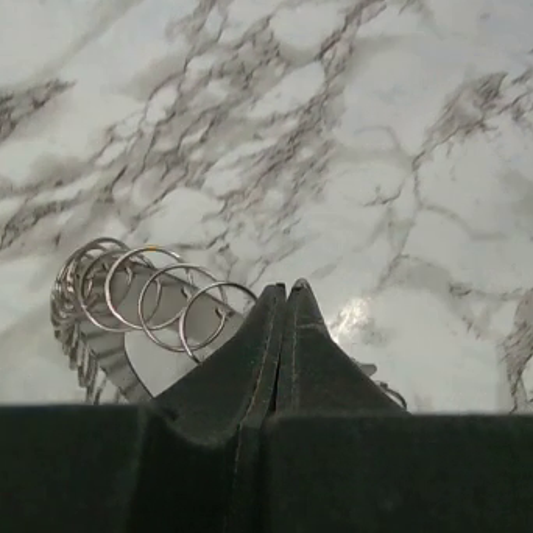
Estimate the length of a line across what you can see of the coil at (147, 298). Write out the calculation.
Real size ~ 7.5 cm
Edge pixels: (69, 357), (195, 263)
Size in pixels = sqrt((195 - 69)**2 + (357 - 263)**2) = 157 px
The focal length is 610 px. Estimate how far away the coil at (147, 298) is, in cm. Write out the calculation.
Distance from the camera = focal length * real size / size in pixels = 610 * 7.5 / 157 = 29.1 cm
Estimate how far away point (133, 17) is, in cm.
41.6
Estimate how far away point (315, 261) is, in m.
0.335
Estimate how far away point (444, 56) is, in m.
0.460
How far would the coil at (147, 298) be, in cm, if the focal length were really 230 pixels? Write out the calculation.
Distance from the camera = focal length * real size / size in pixels = 230 * 7.5 / 157 = 11.0 cm
